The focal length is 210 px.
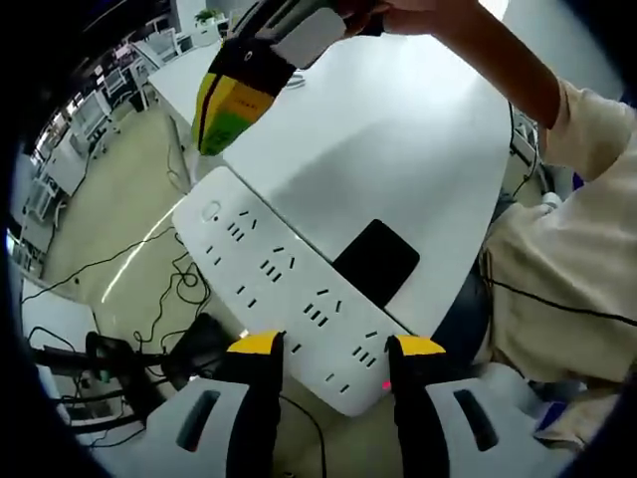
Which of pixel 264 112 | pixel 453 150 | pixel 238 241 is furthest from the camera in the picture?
pixel 453 150

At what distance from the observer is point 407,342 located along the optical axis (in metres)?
0.09

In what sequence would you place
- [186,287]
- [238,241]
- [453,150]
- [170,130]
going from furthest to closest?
[186,287]
[170,130]
[453,150]
[238,241]

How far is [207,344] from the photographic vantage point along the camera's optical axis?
0.69 metres

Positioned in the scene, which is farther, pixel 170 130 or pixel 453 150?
pixel 170 130

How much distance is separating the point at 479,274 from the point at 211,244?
0.42m

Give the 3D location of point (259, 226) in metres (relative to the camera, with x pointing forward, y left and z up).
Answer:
(0.147, 0.054, 0.009)

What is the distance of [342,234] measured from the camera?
0.16 metres

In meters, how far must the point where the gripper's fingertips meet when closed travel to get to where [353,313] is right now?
0.02

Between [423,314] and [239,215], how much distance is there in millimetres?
160

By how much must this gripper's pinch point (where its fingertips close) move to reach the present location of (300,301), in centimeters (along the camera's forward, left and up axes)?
(0.5, 1.9, 1.1)

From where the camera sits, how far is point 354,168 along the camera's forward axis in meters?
0.19

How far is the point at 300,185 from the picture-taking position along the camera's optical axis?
178mm

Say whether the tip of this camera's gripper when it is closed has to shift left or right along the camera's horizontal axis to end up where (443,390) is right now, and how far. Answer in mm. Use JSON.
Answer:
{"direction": "right", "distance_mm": 42}

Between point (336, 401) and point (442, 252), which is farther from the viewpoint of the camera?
point (442, 252)

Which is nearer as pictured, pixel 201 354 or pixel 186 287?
pixel 201 354

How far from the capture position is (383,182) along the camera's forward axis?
0.18 metres

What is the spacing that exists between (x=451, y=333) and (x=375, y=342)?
0.28 m

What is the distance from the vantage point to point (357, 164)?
191 mm

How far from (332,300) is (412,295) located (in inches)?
2.49

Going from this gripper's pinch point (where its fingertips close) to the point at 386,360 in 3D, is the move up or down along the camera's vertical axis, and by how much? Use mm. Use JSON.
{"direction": "down", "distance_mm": 29}

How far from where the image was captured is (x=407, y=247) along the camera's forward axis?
0.16 m

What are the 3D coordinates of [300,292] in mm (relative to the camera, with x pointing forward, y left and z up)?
(132, 21, -34)

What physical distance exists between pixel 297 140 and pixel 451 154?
18.4 cm

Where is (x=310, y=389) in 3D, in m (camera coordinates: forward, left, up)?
(0.110, 0.015, -0.098)

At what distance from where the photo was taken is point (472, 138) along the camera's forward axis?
0.777 feet

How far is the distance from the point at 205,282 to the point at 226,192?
0.90m
